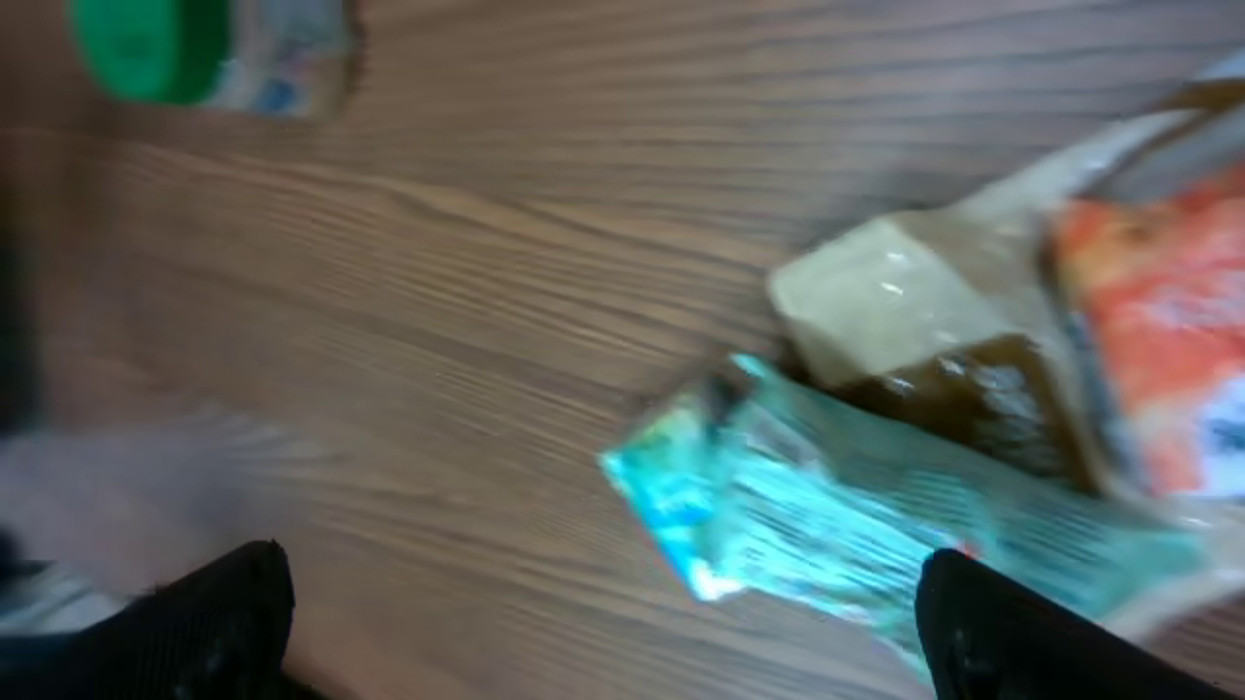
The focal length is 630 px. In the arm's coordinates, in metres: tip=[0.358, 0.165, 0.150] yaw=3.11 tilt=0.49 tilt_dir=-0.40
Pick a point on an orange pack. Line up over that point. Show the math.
Orange pack: at (1148, 255)
Going straight down, the gripper lands at: (798, 357)
Offset right in the picture ≈ 0.081 m
Offset up in the picture ≈ 0.043 m
Picture right, in the arm's axes = (cos(yaw), sin(yaw)) = (cos(3.11), sin(3.11)) = (-1.000, 0.032)
Picture up, in the arm's axes = (-sin(yaw), cos(yaw)) = (-0.032, -1.000)
Move = offset right × picture right + offset up × picture up = 0.081 × (-1.000, 0.032) + 0.043 × (-0.032, -1.000) = (-0.082, -0.040) m
New position = tip + move = (0.358, 0.165) + (-0.082, -0.040) = (0.276, 0.125) m
Distance to move = √((-0.082)² + (-0.040)²) = 0.091 m
Already lined up (within 0.02 m)? 0.091 ≥ 0.02, so no
